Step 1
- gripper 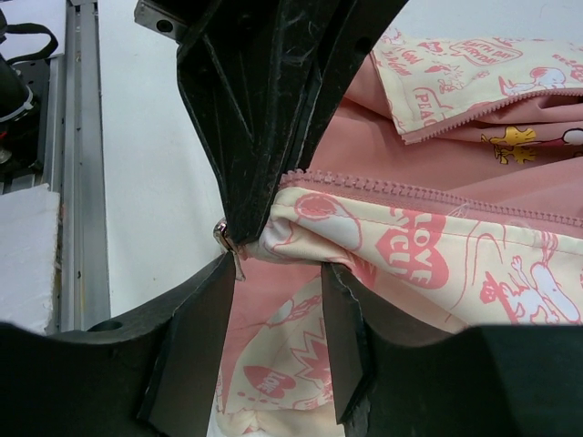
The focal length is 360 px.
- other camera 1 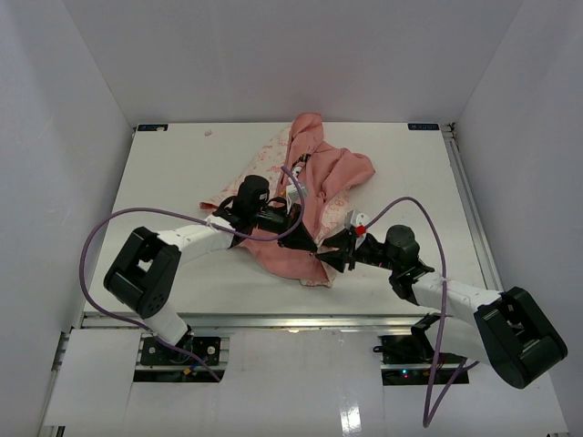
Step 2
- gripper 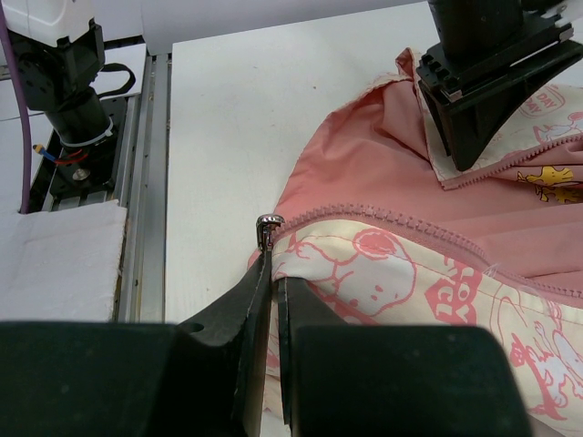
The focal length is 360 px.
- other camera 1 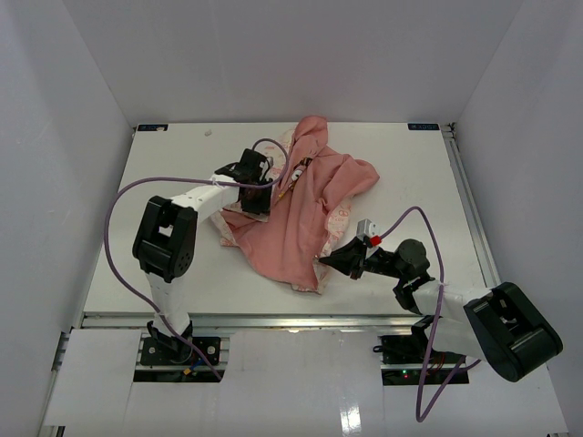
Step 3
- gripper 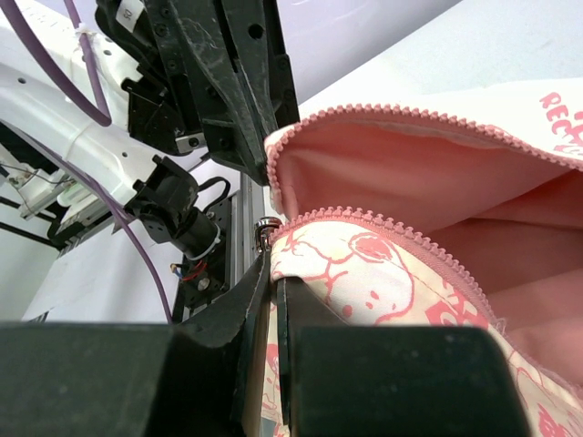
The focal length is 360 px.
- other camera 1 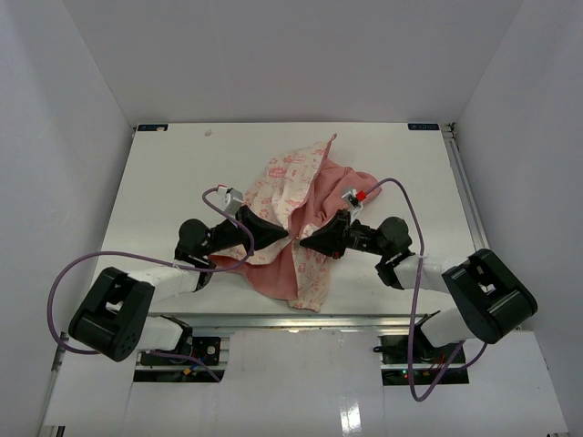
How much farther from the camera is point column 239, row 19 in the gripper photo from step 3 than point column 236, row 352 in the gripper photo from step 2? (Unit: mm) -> 135 mm
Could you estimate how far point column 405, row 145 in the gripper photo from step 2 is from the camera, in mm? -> Approximately 383 mm
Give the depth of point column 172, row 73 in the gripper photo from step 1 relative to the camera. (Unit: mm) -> Approximately 438 mm
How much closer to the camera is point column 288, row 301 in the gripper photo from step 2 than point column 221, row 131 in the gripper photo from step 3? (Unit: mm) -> 118 mm
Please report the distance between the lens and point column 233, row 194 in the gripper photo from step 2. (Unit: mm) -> Approximately 379 mm
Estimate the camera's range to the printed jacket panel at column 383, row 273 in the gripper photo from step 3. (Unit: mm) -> Approximately 125 mm
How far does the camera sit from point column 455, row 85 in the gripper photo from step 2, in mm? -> Approximately 262 mm
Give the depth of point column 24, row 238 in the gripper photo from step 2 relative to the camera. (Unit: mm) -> Approximately 362 mm
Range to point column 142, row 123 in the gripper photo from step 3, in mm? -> Approximately 309 mm
